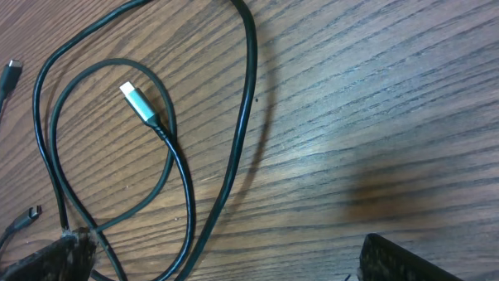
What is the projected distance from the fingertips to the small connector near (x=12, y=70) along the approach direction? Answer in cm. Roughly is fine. ~18 centimeters
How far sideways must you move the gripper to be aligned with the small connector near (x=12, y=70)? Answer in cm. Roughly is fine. 20 centimeters to the left
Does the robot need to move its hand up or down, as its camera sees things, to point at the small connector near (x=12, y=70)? Up
